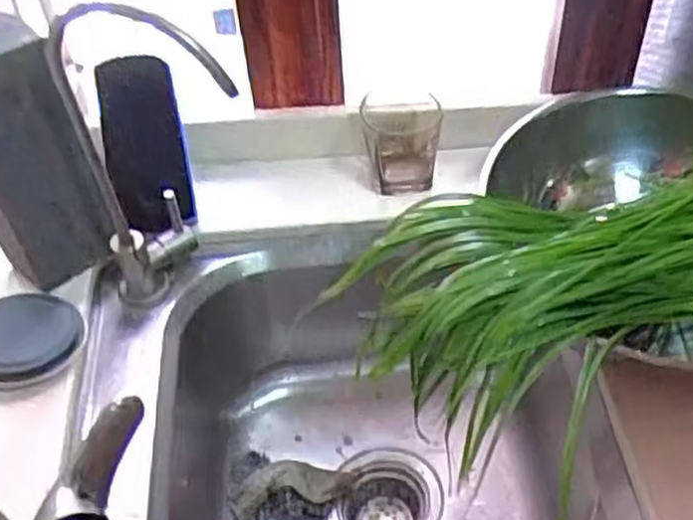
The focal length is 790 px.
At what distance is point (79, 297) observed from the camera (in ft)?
2.275

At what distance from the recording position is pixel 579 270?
0.529 meters

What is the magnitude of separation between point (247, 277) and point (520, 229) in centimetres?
26.3

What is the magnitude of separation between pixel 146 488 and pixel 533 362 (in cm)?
28.5

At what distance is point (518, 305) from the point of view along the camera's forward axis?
0.516 metres

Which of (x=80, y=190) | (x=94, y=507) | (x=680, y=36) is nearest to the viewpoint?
(x=94, y=507)

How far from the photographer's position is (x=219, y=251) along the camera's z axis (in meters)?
0.738

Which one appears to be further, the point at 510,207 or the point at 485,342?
the point at 510,207

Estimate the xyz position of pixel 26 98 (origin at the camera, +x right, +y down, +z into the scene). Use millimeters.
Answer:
(-213, -110, 599)

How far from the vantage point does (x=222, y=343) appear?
2.554 ft

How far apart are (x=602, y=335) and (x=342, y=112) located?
365 millimetres

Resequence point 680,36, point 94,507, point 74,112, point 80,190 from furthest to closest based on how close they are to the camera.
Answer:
point 680,36
point 80,190
point 74,112
point 94,507

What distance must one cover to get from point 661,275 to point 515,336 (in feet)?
0.452

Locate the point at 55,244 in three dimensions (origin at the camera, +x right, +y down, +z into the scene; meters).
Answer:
(-0.221, -0.011, 0.672)

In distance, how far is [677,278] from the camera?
0.564 m

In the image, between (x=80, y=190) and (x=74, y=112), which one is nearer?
(x=74, y=112)

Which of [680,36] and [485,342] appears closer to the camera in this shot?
[485,342]

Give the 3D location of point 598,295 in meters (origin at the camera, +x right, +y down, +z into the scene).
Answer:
(0.177, 0.025, 0.531)

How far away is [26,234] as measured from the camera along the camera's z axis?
0.658 meters

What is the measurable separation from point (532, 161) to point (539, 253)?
16.1 centimetres

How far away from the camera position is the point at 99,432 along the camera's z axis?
0.507m

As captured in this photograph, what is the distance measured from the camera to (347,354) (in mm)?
838

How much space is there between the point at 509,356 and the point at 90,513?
269mm
